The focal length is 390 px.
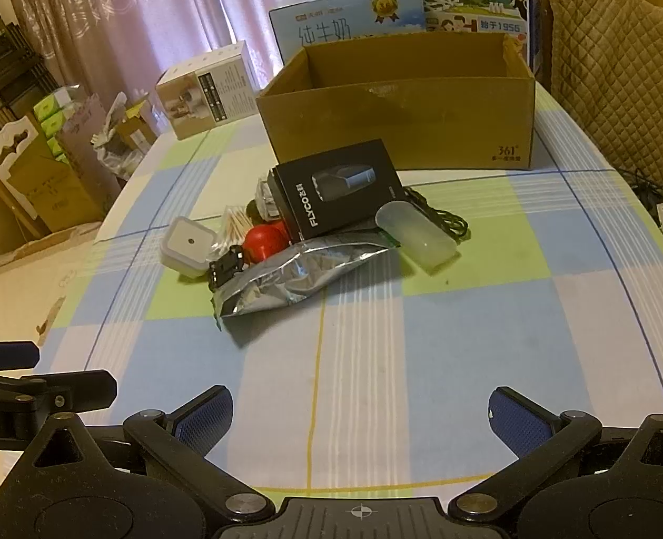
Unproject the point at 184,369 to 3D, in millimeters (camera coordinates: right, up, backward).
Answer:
(-146, -95, -359)

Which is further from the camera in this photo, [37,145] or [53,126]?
[53,126]

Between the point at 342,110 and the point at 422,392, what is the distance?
1.077 feet

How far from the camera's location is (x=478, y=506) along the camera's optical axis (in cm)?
5.2

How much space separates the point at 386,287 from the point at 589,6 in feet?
2.52

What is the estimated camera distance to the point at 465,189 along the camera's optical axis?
0.45 m

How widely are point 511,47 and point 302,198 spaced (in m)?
0.38

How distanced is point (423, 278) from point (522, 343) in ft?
0.37

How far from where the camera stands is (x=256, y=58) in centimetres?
150.1

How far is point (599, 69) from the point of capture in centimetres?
62.7

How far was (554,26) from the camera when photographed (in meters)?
0.59

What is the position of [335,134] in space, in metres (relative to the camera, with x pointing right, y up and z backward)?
(0.003, 0.169, -0.473)

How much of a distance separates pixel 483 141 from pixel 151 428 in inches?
18.10

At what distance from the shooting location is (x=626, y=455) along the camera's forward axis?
55mm

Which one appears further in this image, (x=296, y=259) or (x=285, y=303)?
(x=285, y=303)

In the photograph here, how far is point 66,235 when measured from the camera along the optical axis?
1.19 m

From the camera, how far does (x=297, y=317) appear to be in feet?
1.22

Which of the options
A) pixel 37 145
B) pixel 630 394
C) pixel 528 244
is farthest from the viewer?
pixel 37 145

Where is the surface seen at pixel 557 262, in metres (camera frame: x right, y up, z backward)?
(0.221, 0.010, -0.343)

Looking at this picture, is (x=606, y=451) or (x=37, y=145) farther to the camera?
(x=37, y=145)

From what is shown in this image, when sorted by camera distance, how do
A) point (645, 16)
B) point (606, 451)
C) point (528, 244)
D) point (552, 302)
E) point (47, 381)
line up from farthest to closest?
point (645, 16) > point (528, 244) > point (552, 302) > point (47, 381) > point (606, 451)

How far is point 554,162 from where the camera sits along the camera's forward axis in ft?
1.47

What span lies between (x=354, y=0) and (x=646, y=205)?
0.76 m
